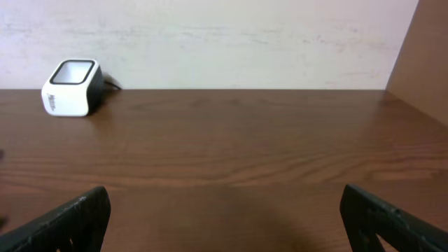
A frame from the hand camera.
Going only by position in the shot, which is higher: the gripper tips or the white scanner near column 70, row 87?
The white scanner near column 70, row 87
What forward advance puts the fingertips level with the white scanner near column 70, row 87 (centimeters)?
~33.9 cm
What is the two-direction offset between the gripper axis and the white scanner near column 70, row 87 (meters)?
Left by 0.286 m / down by 0.039 m
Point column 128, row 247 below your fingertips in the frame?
Yes
